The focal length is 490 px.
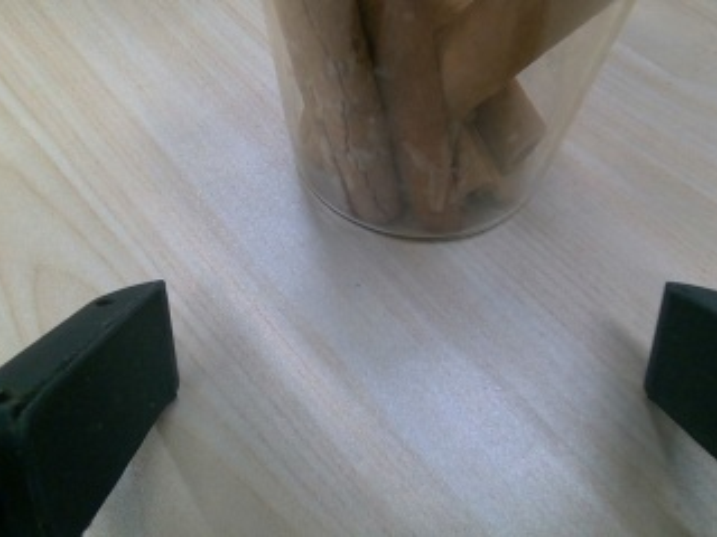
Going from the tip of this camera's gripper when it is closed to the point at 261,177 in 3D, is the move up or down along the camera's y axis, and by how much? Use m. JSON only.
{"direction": "up", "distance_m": 0.029}

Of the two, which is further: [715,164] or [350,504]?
[715,164]

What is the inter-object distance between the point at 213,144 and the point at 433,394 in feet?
0.269

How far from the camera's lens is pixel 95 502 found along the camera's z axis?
6.3 centimetres

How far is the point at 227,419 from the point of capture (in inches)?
3.68

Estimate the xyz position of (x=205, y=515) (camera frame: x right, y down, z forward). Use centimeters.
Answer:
(-2.7, 4.4, 8.6)

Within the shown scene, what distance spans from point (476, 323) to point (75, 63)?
13.2 centimetres

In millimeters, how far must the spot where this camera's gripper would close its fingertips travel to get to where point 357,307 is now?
14

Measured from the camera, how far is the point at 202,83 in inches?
5.30

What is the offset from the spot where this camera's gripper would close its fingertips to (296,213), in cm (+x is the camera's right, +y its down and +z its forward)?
(-2.5, -1.9, 0.2)

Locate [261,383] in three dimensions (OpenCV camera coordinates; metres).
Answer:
(-0.019, 0.023, 0.096)

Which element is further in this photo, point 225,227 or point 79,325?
point 225,227

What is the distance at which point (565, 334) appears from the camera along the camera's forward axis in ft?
0.328

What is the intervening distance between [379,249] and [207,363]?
0.044 metres

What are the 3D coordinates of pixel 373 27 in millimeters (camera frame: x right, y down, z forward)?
(2, -36, 73)

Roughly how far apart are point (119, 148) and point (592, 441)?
0.127 metres

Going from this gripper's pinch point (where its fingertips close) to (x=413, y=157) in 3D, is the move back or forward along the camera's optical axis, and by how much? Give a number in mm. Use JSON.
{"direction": "back", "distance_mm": 22}

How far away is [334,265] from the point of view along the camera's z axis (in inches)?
4.26

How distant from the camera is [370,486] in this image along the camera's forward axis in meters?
0.088

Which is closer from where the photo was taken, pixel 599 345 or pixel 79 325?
pixel 79 325

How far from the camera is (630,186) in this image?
11.7 centimetres

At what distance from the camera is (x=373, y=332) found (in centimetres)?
10.1

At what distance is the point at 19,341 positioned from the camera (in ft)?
0.333

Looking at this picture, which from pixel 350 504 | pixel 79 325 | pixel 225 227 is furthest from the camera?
pixel 225 227

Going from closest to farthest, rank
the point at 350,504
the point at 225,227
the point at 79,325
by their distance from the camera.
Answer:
the point at 79,325
the point at 350,504
the point at 225,227

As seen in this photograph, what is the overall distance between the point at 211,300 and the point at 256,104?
0.189 ft

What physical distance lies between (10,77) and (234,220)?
8.4cm
